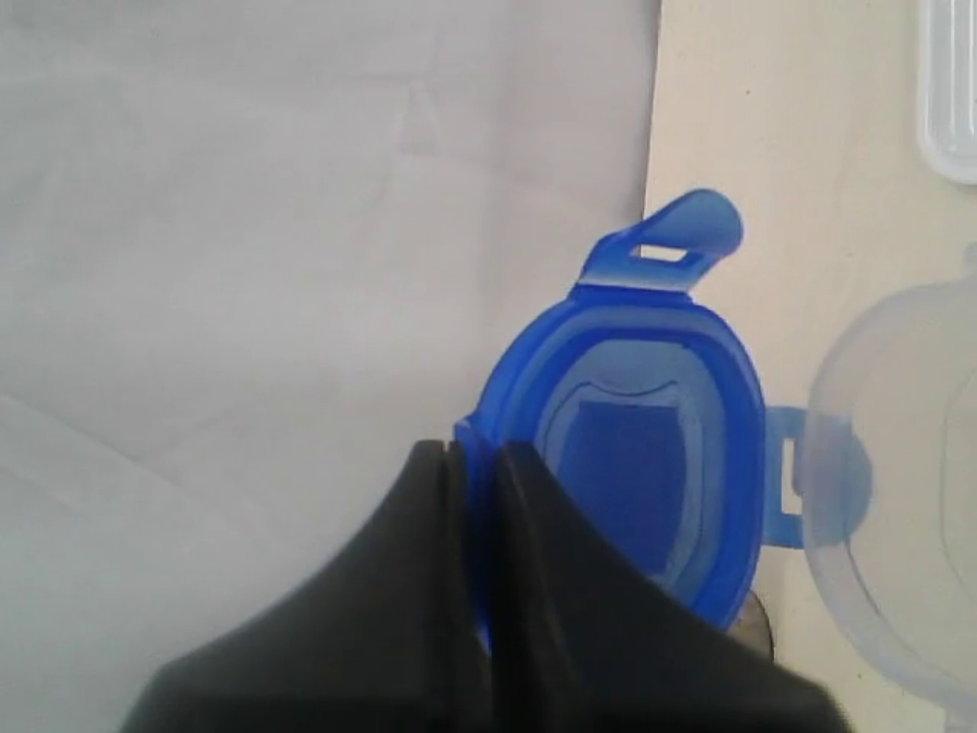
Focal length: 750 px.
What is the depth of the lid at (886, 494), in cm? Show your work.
True size ≈ 16.2 cm
Edge pixels: (886, 301), (886, 674)
Apparent size = 674 - 301 = 373 px
Distance = focal length * true size / apparent size = 750 * 16.2 / 373 = 32.6 cm
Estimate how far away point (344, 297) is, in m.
0.441
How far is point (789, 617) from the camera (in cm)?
37.9
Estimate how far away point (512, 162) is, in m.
0.484
